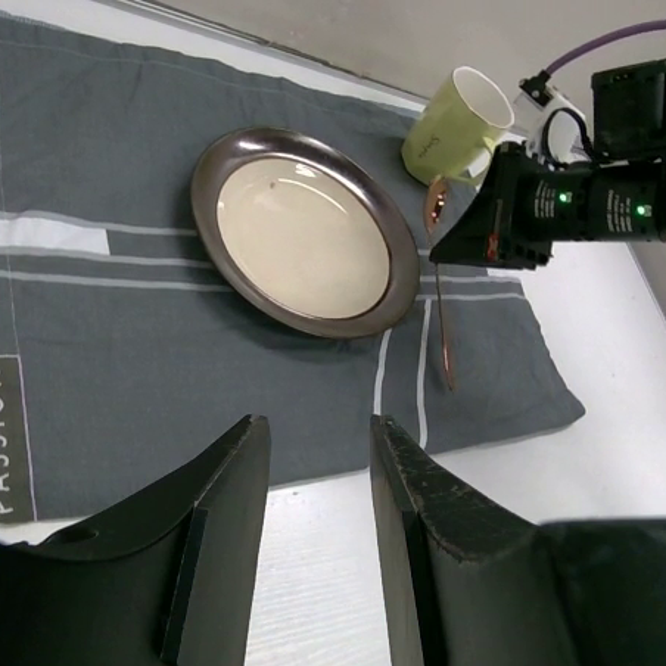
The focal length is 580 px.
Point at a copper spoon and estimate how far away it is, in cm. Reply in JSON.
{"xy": [438, 192], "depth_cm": 59.8}
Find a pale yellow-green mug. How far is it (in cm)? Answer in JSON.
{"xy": [467, 117], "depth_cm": 57.7}
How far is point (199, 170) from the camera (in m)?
0.47
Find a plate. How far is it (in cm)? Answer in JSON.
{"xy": [302, 232], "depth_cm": 52.5}
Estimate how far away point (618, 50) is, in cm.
79.9
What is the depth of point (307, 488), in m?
0.43
